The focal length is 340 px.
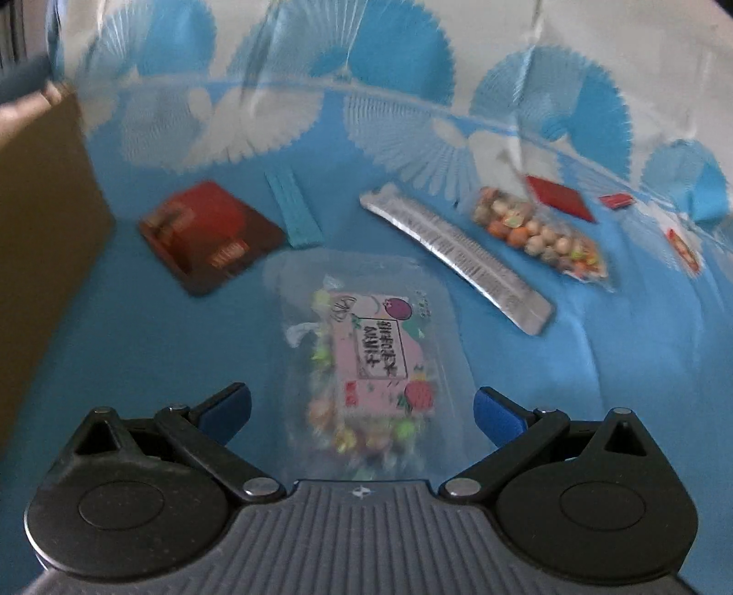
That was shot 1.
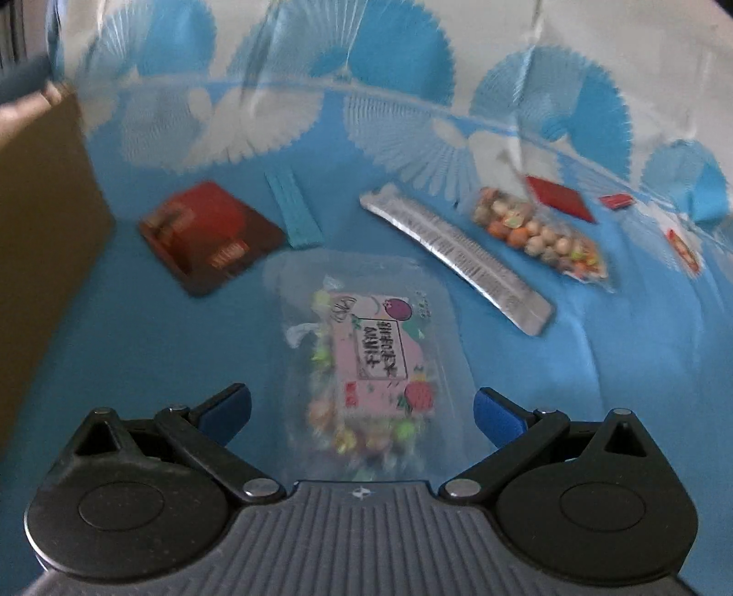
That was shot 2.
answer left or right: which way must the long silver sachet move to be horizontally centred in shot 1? Left.
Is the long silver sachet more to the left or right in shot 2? Right.
